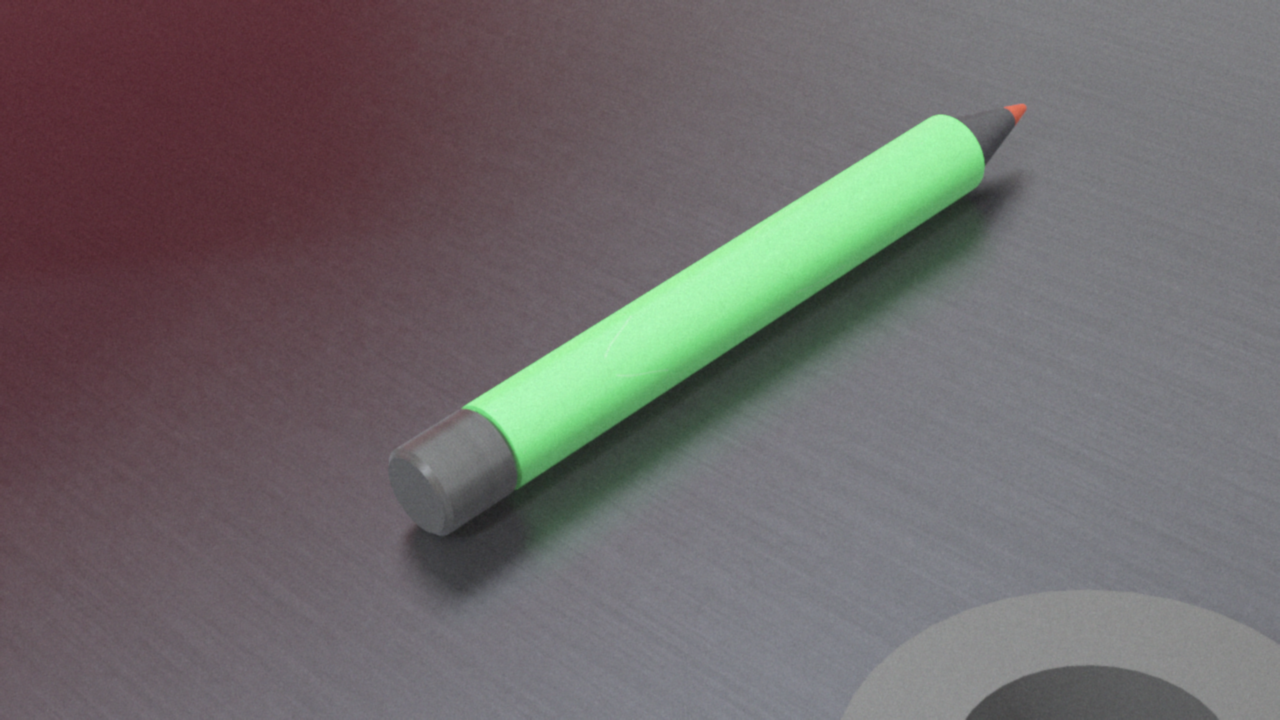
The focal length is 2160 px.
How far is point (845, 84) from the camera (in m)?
0.43
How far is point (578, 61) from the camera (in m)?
0.46
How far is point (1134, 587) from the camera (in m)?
0.30
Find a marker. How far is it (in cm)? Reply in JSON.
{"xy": [688, 321], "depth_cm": 34.4}
